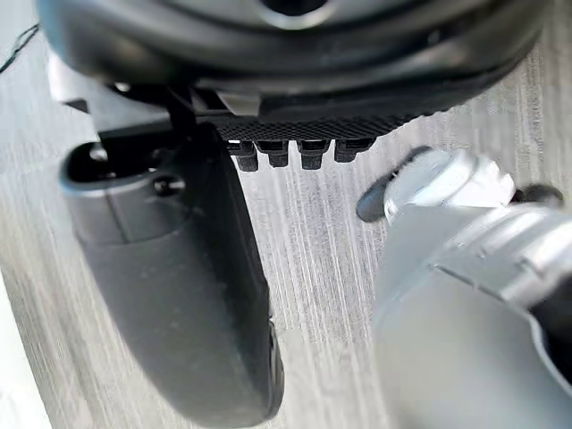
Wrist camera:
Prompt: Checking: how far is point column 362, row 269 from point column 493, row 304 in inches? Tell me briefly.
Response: Point column 362, row 269 and point column 493, row 304 sit about 20 inches from each other.

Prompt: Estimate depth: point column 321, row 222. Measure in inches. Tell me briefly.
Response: From the viewpoint of this photo, point column 321, row 222 is 26 inches away.

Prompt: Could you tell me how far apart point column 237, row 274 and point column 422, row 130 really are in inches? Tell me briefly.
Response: The distance of point column 237, row 274 from point column 422, row 130 is about 25 inches.

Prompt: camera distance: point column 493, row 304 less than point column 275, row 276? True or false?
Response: true

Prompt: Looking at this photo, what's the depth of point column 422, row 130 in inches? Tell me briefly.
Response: Measured from the camera, point column 422, row 130 is 23 inches away.

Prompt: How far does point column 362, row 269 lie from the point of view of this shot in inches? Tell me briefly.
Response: Point column 362, row 269 is at a depth of 26 inches.

